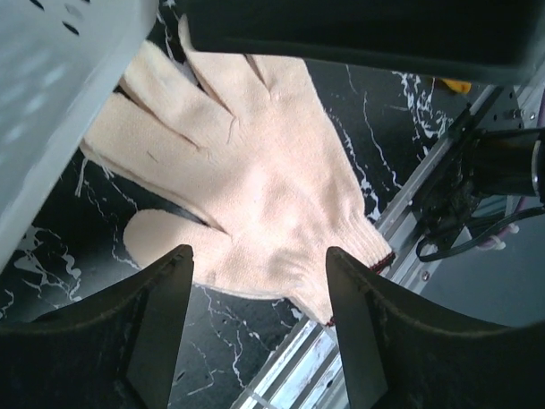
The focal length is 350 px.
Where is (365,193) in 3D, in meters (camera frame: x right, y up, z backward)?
(0.075, 0.009, -0.285)

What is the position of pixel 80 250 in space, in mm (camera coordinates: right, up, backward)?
(-98, -23, -173)

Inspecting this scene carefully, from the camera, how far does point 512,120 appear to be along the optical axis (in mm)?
396

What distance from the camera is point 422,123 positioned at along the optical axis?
320 millimetres

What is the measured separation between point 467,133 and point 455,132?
1.4 centimetres

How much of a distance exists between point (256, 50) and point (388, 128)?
9.07 inches

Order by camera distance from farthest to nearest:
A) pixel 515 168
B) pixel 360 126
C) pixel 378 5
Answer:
pixel 515 168 > pixel 360 126 > pixel 378 5

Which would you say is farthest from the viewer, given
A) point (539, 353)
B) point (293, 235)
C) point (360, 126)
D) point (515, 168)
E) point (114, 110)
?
point (515, 168)

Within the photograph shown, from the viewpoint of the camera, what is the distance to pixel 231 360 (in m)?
0.23

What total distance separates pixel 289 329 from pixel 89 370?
0.681 ft

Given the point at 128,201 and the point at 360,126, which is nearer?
the point at 128,201

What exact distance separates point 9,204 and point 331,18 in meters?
0.09

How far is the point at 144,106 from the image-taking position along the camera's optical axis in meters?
0.17

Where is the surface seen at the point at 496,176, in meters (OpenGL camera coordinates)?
(0.206, 0.025, -0.327)

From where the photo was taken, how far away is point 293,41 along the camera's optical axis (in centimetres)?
8.3

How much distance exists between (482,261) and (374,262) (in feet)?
0.72

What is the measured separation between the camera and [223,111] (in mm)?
194

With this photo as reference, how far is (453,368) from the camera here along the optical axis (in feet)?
0.17

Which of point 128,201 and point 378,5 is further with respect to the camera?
point 128,201

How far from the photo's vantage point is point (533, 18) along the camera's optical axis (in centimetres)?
6.2

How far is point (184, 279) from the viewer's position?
13.3 cm

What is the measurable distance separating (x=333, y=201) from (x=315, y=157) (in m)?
0.03

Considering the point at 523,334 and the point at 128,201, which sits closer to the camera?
the point at 523,334
